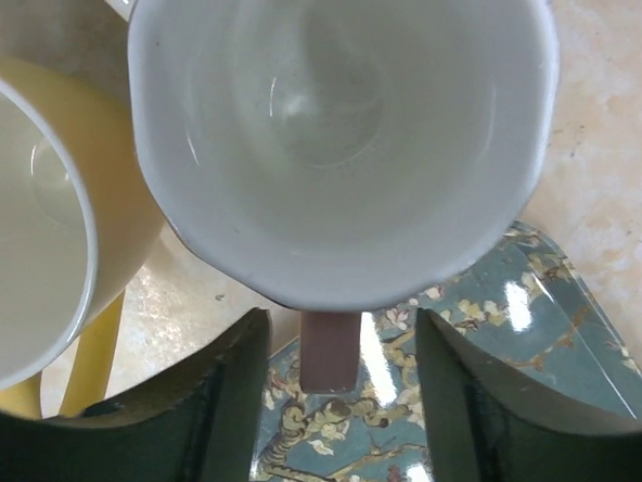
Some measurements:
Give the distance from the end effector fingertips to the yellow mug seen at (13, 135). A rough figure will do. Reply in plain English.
Looks like 0.15 m.

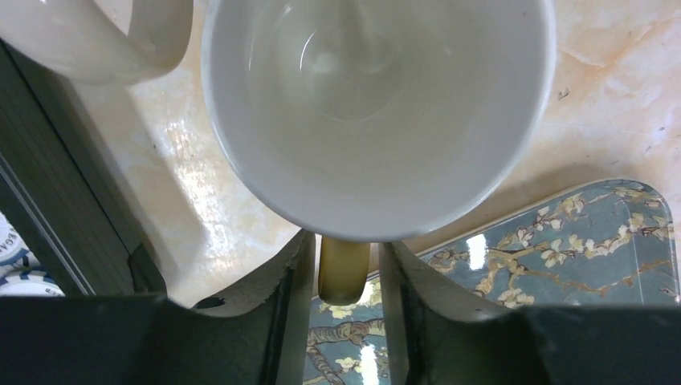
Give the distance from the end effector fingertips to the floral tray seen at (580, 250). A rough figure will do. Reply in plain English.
Looks like 0.16 m.

